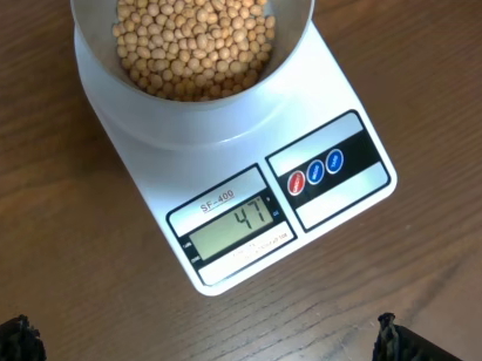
Question: How far ahead, along the approach direction, is the scale at column 248, row 193 from the gripper fingers? Write numbers in words.
Answer: fifteen centimetres

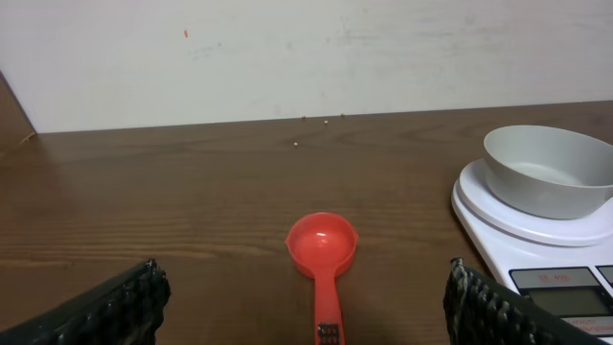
Question: How far ahead, along the approach direction, is the scale at column 548, row 255 from the gripper fingers? Write numbers in words.
Answer: fourteen centimetres

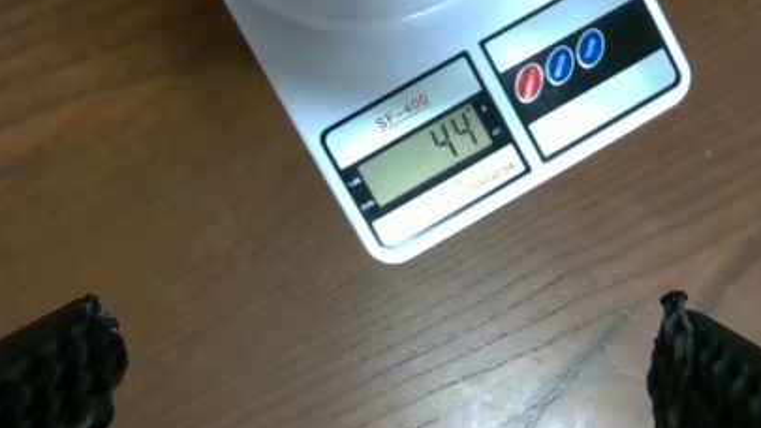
Question: How far ahead, along the approach direction, is the scale at column 472, row 61 from the gripper fingers? Write numbers in words.
Answer: sixteen centimetres

